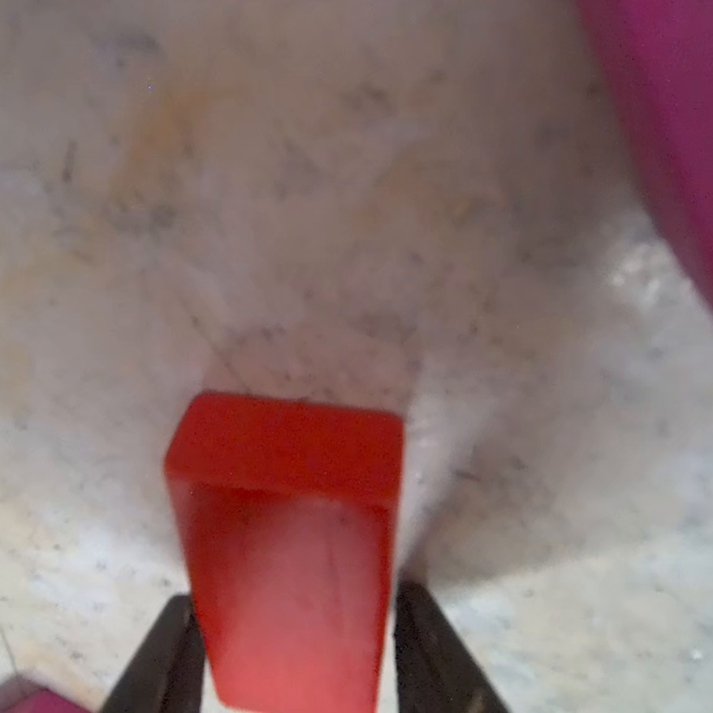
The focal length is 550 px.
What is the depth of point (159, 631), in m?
0.083
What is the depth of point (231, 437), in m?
0.075
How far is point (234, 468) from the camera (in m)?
0.072
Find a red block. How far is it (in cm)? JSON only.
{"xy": [284, 474], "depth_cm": 7.1}
